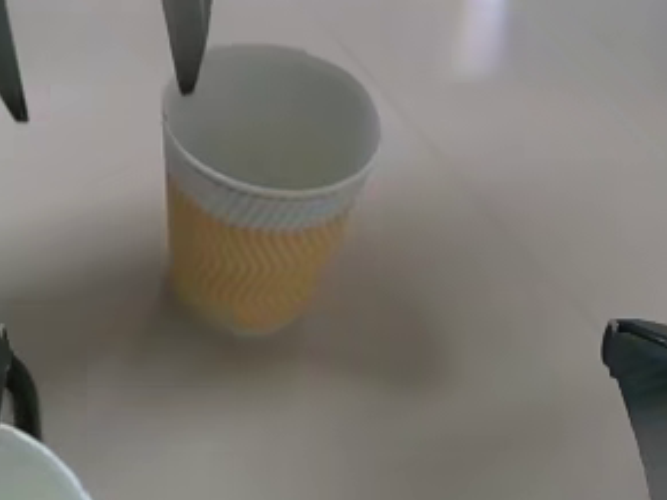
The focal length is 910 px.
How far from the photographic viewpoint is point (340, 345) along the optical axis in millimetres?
334

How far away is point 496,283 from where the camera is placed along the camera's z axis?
0.375 metres

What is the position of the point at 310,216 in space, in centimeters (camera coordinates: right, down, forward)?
(-0.8, -1.0, 28.7)

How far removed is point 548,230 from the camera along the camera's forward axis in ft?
1.315

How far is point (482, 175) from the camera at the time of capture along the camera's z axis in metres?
0.416

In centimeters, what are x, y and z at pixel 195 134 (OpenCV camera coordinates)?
(-4.7, -3.9, 30.5)

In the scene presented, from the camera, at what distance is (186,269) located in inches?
12.57

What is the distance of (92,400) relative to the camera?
0.291 meters

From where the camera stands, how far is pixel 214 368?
1.021ft

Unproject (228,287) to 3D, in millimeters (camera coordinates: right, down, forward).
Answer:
(-37, 13, 315)

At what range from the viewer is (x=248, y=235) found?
0.293m

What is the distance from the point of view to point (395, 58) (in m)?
0.457

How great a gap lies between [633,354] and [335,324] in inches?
9.48
